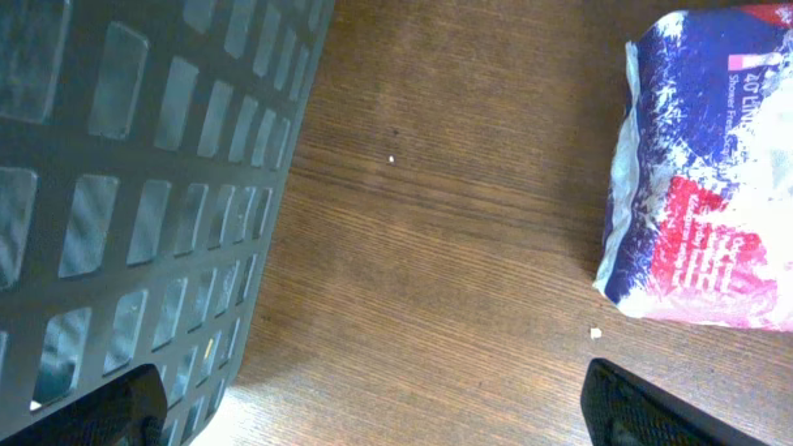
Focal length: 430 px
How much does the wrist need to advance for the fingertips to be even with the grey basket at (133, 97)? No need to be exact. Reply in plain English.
Projected onto the approach axis, the distance from the fingertips to the grey basket at (133, 97) comes to 5 cm.
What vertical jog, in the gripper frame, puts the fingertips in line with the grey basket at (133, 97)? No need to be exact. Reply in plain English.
In the end effector's frame, the vertical correction needed to align with the grey basket at (133, 97) is 6 cm up.
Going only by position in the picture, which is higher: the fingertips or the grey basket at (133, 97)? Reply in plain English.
In the picture, the grey basket at (133, 97) appears higher than the fingertips.
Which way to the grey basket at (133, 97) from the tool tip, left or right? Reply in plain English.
The grey basket at (133, 97) lies to the gripper's left.
